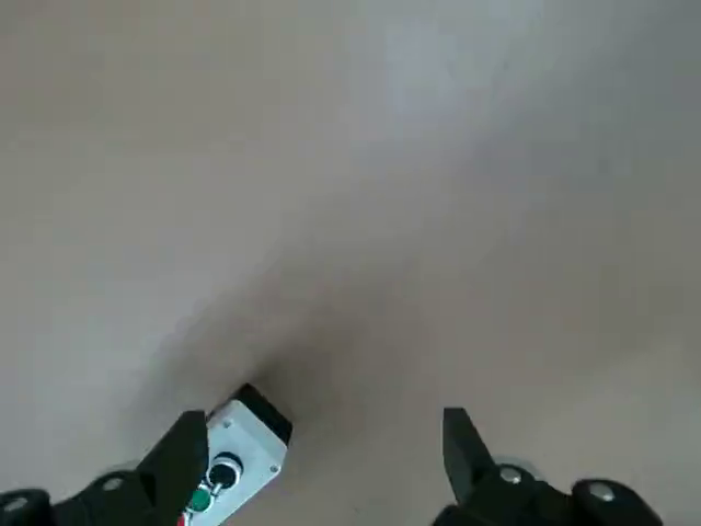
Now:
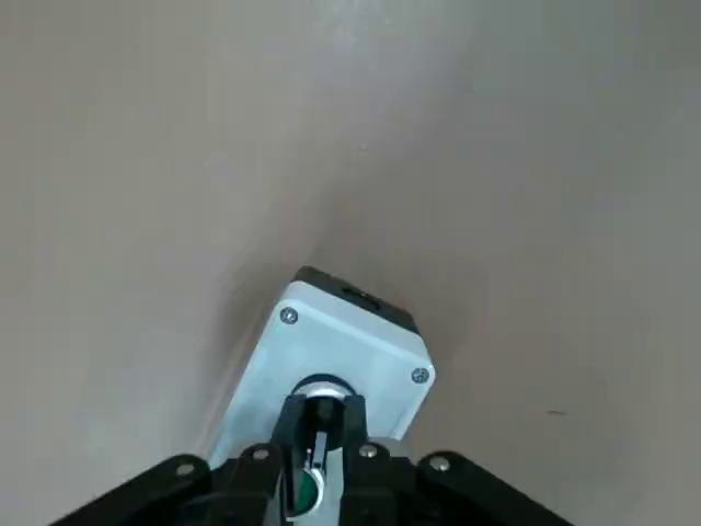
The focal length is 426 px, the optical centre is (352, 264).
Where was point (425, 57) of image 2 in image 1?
[342, 312]
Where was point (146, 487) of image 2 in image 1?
on the gripper
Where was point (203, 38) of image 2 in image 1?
[238, 262]
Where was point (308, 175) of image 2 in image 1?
[265, 342]
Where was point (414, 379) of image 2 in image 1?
[271, 469]
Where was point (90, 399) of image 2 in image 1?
[107, 405]
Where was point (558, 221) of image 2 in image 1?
[380, 409]
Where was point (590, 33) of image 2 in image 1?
[423, 331]
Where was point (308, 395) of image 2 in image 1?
[218, 462]
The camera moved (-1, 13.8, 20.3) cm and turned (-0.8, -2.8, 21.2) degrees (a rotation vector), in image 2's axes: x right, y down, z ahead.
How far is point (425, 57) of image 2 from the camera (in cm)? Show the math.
In image 1: (342, 312)
Lens distortion: small
Without the rotation = (342, 312) rotated by (0.8, 2.8, -21.2) degrees = (379, 303)
Shift in y = 303 - 57 = 246 px
Pixels from centre = 303 - 264 = 39 px
Depth = (focal length · move down - pixels from centre · move ahead) / shift = (426 · 13.8 - 39 · 20.3) / 246 = (5878.8 - 791.7) / 246 = 5087.1 / 246 = 20.7 cm
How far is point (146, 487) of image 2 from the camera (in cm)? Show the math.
In image 1: it moves with the camera, so can't triangulate
Depth by eye ≈ 9.6 cm
